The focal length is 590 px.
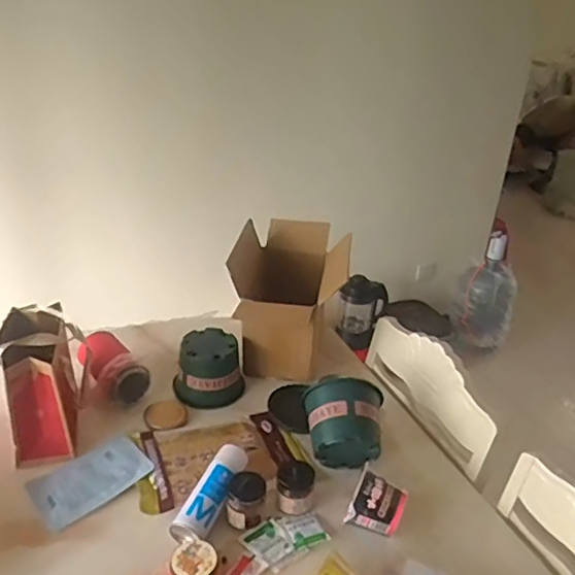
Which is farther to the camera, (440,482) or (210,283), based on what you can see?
(210,283)

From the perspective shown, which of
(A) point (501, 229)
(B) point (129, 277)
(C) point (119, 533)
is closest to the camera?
(C) point (119, 533)

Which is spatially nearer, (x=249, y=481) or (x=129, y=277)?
(x=249, y=481)

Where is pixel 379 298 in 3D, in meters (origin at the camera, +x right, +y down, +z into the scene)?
(0.363, 0.043, 2.320)

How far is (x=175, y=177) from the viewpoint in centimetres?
213.3

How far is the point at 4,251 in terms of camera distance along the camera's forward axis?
2005 millimetres

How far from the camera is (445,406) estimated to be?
3.588 feet

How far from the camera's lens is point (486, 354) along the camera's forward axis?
280.2cm

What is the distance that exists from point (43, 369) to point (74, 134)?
122.8 centimetres

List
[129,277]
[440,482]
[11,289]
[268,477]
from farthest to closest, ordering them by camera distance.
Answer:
[129,277]
[11,289]
[440,482]
[268,477]

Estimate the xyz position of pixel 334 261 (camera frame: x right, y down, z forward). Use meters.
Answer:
(0.099, -0.056, 1.249)

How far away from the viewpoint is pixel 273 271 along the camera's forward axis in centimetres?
134.6

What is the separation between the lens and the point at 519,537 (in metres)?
0.933

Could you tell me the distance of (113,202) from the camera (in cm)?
211.4

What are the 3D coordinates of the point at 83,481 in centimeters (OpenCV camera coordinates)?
(-32.5, 31.0, 94.3)

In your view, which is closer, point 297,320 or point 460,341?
point 297,320

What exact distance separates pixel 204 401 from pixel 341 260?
0.393 metres

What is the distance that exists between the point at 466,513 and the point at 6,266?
169.1cm

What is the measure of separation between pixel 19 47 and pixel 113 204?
59.8cm

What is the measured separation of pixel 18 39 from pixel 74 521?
1.385m

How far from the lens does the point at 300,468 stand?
0.904 meters

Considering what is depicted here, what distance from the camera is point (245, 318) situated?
114.5cm

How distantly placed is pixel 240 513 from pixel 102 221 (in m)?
1.493
